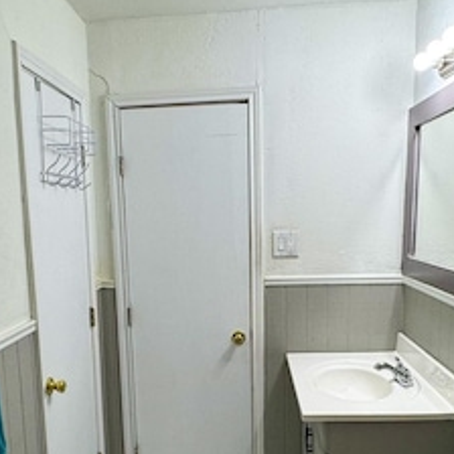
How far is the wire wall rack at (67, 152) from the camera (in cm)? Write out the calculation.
Opposite edges: (67, 114), (67, 189)
Actual span ~ 29.6 cm
Span in the image = 189 - 114 = 75 px
Focal length ~ 520 px
Distance from the camera = focal length * actual span / span in the image = 520 * 29.6 / 75 = 205.2 cm
